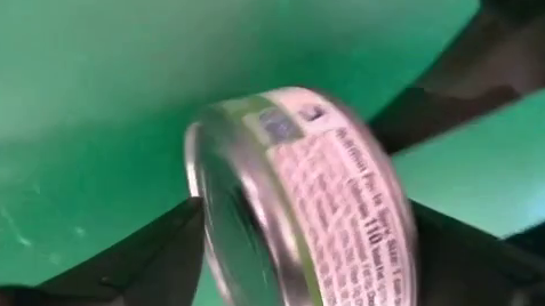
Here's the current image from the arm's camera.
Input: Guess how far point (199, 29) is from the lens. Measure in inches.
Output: About 5.5 in.
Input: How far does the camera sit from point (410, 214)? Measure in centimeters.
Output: About 8.7 cm.
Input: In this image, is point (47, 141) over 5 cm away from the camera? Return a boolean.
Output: True
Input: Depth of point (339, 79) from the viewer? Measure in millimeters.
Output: About 173 mm.
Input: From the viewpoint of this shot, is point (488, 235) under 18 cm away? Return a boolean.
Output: True
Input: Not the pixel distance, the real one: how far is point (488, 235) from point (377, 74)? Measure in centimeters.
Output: About 11.8 cm.
